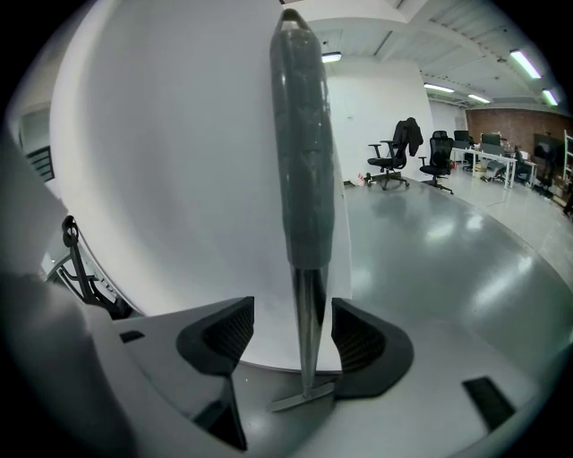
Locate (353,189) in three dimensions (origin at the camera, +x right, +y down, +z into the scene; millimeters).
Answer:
(1234, -807, 2352)

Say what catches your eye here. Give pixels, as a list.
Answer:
- white column [171,180]
- broom handle [303,180]

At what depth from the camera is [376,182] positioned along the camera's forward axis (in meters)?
2.265

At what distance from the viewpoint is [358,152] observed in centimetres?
228.1

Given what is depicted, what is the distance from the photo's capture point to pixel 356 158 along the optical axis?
2.353 metres

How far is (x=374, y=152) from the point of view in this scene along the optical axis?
7.172ft

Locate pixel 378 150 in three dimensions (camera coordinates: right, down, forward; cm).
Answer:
(173.1, -155.9, 207.3)

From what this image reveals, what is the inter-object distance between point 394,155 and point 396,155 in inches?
4.42

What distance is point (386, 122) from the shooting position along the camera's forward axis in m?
1.823

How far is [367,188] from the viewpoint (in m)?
2.174

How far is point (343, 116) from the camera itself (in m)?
1.979

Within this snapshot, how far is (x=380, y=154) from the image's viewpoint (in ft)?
6.996
